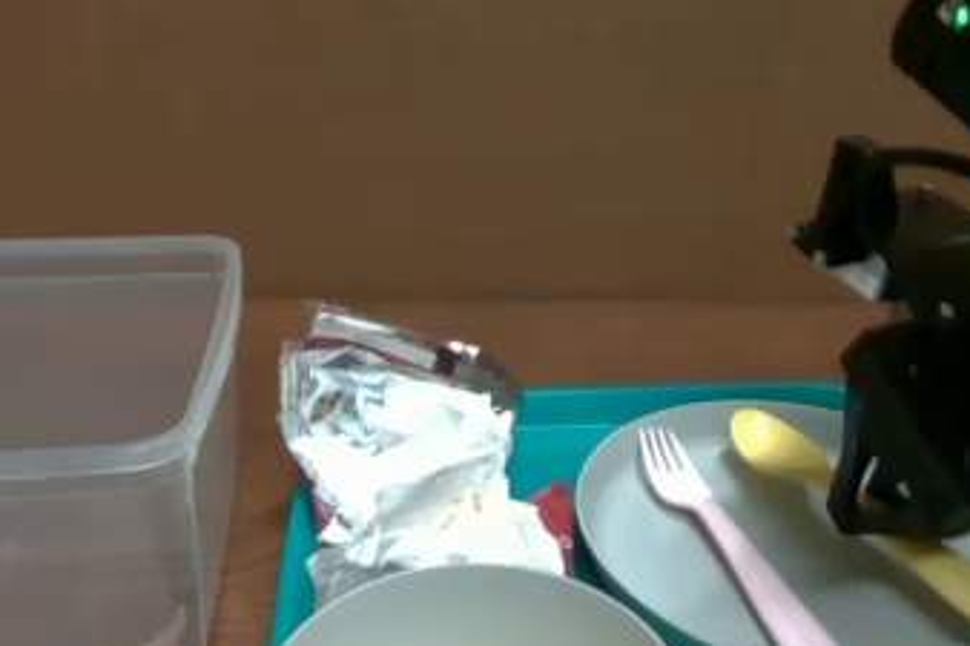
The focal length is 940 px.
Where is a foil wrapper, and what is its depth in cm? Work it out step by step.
Position in the image: (400, 403)
Edges: (303, 466), (511, 425)
Size in pixels = sqrt((511 - 303)^2 + (466 - 425)^2) = 212 px
Actual size ≈ 8.6 cm
Distance = focal length * actual size / size in pixels = 940 * 8.6 / 212 = 38.1 cm
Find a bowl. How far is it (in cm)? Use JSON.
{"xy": [483, 618], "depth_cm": 30.3}
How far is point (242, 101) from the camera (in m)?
0.562
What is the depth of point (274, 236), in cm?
60.4
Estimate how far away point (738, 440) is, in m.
0.435
